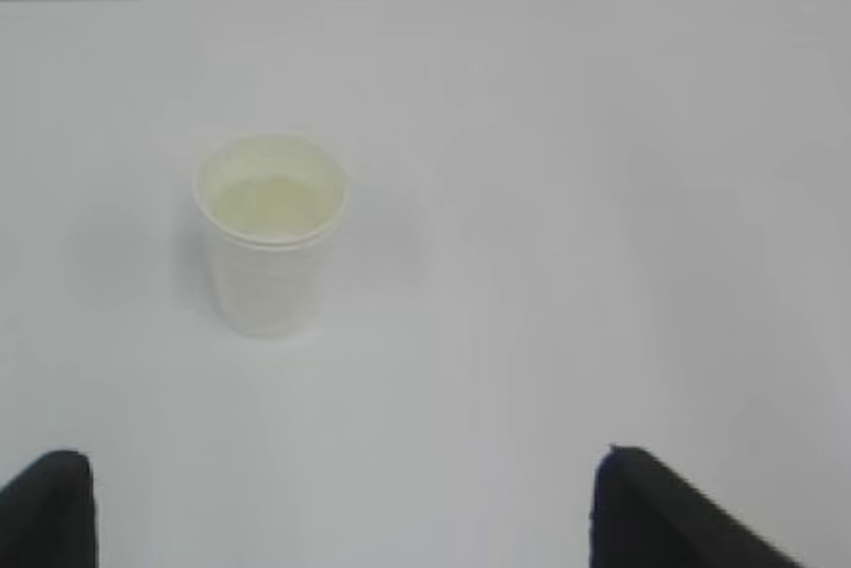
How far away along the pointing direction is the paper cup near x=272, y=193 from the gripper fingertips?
Estimated 33.5 cm.
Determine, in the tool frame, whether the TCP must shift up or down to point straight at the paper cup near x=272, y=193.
The gripper should go down.
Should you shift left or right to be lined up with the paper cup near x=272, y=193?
The answer is left.
